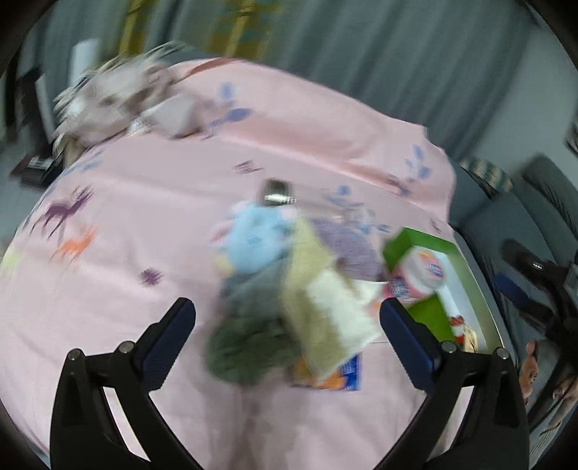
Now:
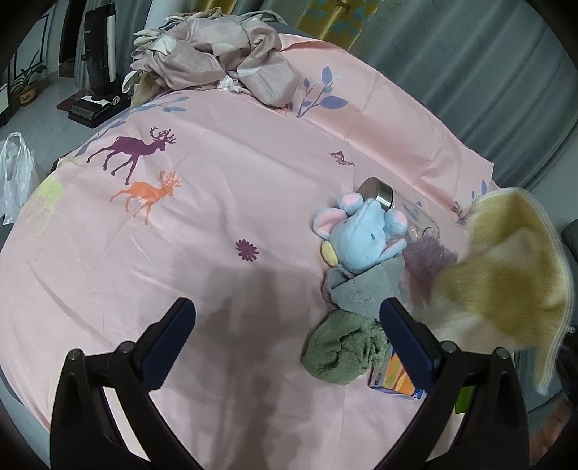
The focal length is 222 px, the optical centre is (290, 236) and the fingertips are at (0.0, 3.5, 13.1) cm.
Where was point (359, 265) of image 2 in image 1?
[251, 269]
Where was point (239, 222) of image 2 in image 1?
[145, 254]
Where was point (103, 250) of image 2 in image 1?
[52, 298]
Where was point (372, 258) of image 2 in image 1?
[263, 260]
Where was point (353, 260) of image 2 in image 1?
[243, 267]
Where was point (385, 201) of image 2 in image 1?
[281, 198]
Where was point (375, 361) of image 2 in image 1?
[282, 359]
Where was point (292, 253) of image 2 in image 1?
[193, 271]
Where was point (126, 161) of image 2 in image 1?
[57, 224]
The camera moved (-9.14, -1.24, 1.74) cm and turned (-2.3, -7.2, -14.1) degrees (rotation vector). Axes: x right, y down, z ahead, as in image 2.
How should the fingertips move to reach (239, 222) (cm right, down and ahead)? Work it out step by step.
Match in image 1: (145, 254)
Lens distortion: too large to triangulate
Depth ≈ 22.7 cm
Right of the camera = (x - centre x) · depth / focal length = (239 - 290) · 22.7 / 222 = -5.2 cm
Down from the camera = (y - centre y) · depth / focal length = (222 - 236) · 22.7 / 222 = -1.4 cm
From the fingertips = (right, down, depth) - fingertips = (-5.2, -1.4, 22.7) - (0.0, 3.5, 13.1) = (-5.2, -4.9, 9.6) cm
Between the fingers? no
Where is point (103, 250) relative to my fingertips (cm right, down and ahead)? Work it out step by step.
Match in image 1: (52, 298)
Lens distortion: too large to triangulate
Depth ≈ 14.4 cm
Right of the camera ≈ -16.5 cm
Down from the camera ≈ 1.2 cm
From the fingertips = (right, down, depth) - fingertips = (-16.5, 1.2, 14.4) - (0.0, 3.5, 13.1) = (-16.5, -2.3, 1.3) cm
Between the fingers? no
